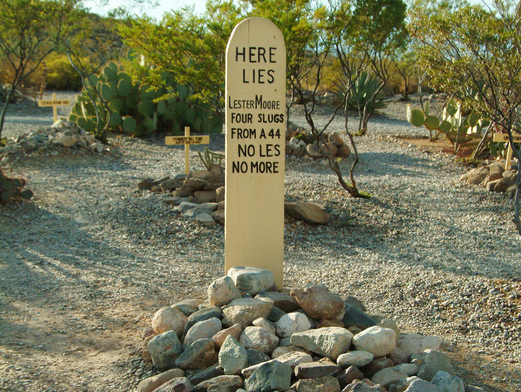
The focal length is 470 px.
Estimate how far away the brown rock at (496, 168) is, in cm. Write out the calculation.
Edges: (489, 167), (504, 168)
Real size ≈ 25.1 cm
Size in the image = sqrt((504 - 489)^2 + (168 - 167)^2) = 15 px
Depth = focal length * real size / size in the image = 470 * 25.1 / 15 = 786.5 cm
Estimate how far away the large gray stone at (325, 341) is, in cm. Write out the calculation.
Edges: (293, 333), (346, 351)
Real size ≈ 33.1 cm
Size in the image = sqrt((346 - 293)^2 + (351 - 333)^2) = 56 px
Depth = focal length * real size / size in the image = 470 * 33.1 / 56 = 277.8 cm
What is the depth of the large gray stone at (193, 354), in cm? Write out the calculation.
Edges: (175, 365), (214, 346)
Real size ≈ 25.8 cm
Size in the image = sqrt((214 - 175)^2 + (365 - 346)^2) = 43 px
Depth = focal length * real size / size in the image = 470 * 25.8 / 43 = 282.0 cm
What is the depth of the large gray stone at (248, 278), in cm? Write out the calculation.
Edges: (227, 275), (274, 280)
Real size ≈ 34.5 cm
Size in the image = sqrt((274 - 227)^2 + (280 - 275)^2) = 47 px
Depth = focal length * real size / size in the image = 470 * 34.5 / 47 = 345.0 cm
